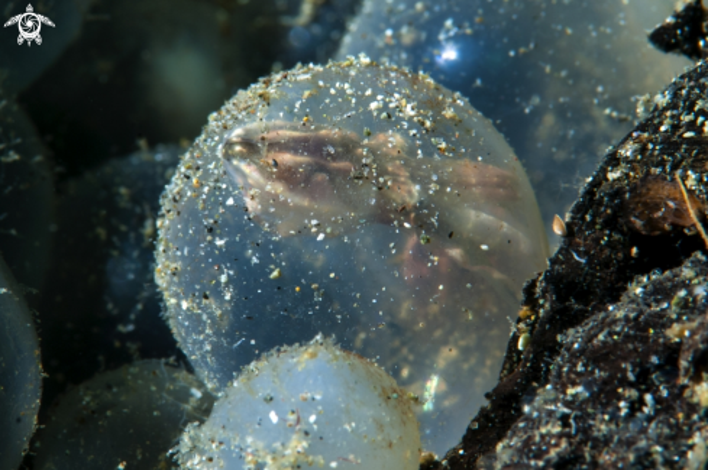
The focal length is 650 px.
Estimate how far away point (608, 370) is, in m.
0.018
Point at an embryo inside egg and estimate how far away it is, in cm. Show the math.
Pixel: (354, 235)
Edges: (168, 188), (530, 275)
Apparent span = sqrt((530 - 168)**2 + (275 - 188)**2) = 372 px
True span ~ 1.3 cm
Depth = focal length * true span / apparent span = 650 * 1.3 / 372 = 2.3 cm
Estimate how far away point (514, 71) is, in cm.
2.8
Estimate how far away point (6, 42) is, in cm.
3.0
